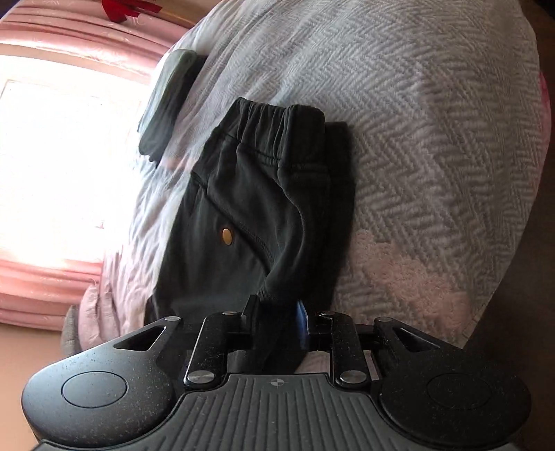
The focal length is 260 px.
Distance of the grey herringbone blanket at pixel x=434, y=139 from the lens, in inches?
5 inches

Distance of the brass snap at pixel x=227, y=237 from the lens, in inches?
9 inches

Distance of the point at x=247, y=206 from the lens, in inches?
7 inches

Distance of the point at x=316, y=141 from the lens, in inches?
6 inches

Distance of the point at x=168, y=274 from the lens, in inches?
11 inches

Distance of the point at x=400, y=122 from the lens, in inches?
5 inches

